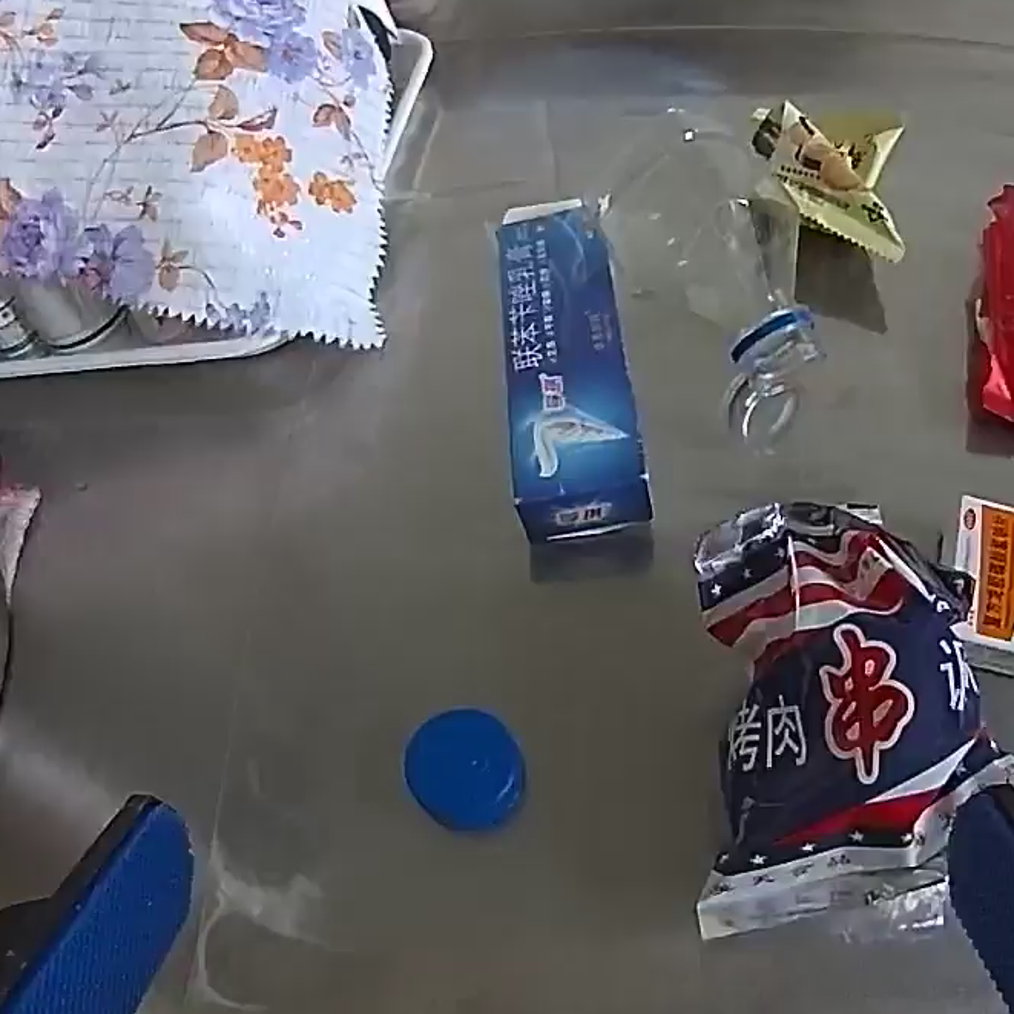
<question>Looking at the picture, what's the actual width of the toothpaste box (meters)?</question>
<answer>0.040</answer>
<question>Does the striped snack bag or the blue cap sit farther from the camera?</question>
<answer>blue cap</answer>
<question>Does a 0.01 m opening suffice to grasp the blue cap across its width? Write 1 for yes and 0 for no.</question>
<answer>0</answer>
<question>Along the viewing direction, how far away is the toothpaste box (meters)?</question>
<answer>0.298</answer>
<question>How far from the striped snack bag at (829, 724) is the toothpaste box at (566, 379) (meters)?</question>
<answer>0.143</answer>
